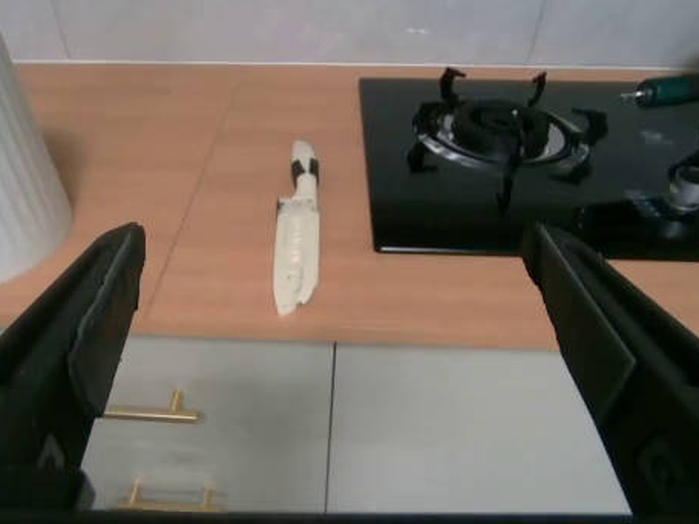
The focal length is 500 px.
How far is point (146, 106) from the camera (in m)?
0.670
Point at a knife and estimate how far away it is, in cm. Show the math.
Pixel: (296, 216)
Opposite edges: (276, 227), (318, 227)
Apparent size = 318 - 276 = 42 px
True size ≈ 3.8 cm
Depth = focal length · true size / apparent size = 500 · 3.8 / 42 = 45.2 cm
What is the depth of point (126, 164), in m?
0.567
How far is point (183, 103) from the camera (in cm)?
67.4
